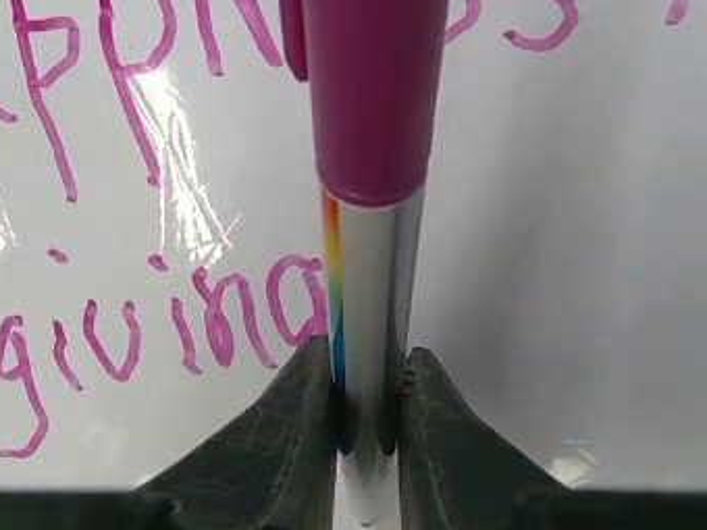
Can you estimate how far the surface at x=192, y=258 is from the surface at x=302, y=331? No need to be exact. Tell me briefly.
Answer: ~3cm
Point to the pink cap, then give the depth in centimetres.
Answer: x=364, y=38, 6cm
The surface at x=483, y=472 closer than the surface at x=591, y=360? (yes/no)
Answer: Yes
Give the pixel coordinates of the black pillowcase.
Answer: I can't find the black pillowcase in this picture.
